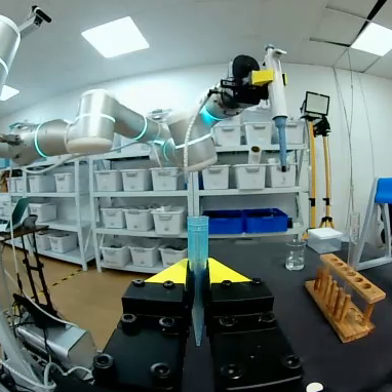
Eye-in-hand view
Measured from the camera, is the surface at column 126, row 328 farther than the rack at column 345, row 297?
No.
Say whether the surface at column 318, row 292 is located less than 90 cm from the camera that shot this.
Yes.
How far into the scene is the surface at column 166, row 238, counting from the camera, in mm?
About 2535 mm.
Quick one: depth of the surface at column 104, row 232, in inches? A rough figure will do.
About 91 in.
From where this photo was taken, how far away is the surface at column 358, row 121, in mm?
About 2244 mm.
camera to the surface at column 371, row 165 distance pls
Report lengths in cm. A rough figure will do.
About 224 cm.
